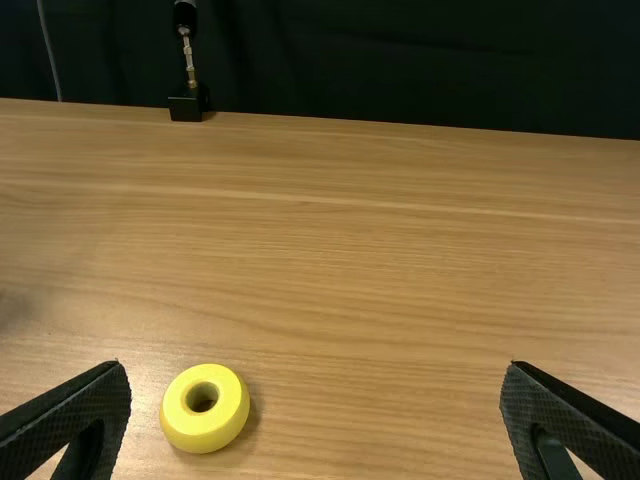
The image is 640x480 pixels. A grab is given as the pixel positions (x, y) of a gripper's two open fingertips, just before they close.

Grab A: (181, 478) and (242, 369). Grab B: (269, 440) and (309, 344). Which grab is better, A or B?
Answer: A

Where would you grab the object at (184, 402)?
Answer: [[144, 439], [266, 392]]

